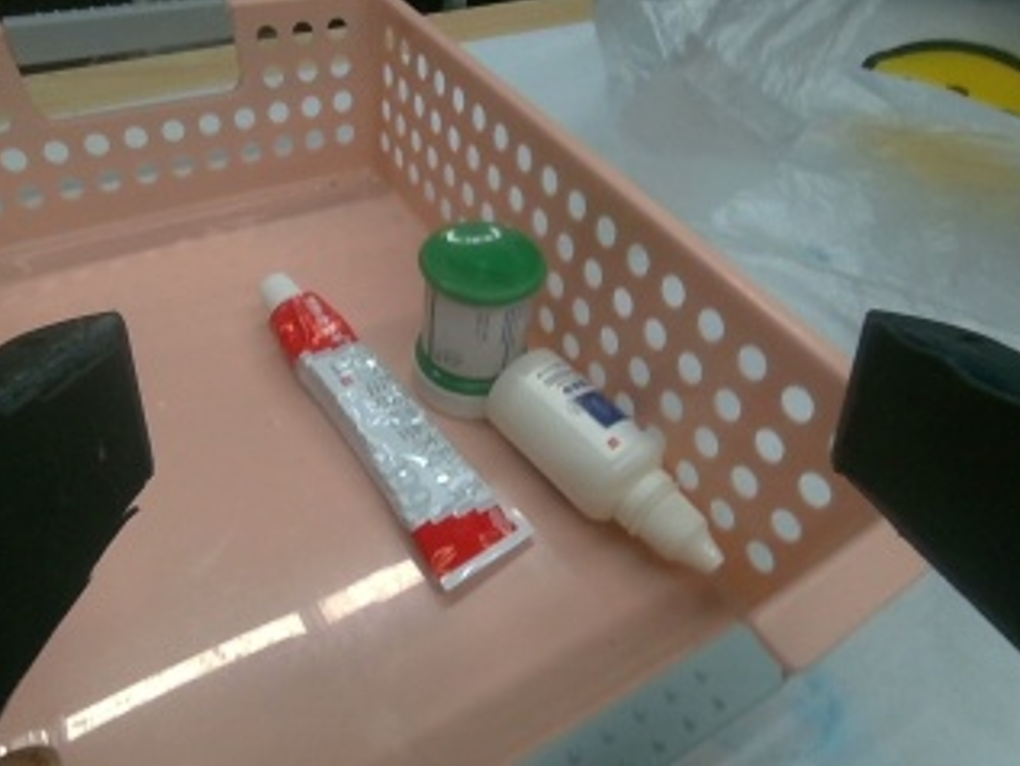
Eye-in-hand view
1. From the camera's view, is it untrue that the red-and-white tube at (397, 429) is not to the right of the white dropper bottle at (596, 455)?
no
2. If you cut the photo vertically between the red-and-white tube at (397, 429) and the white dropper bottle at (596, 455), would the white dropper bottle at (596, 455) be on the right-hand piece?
yes
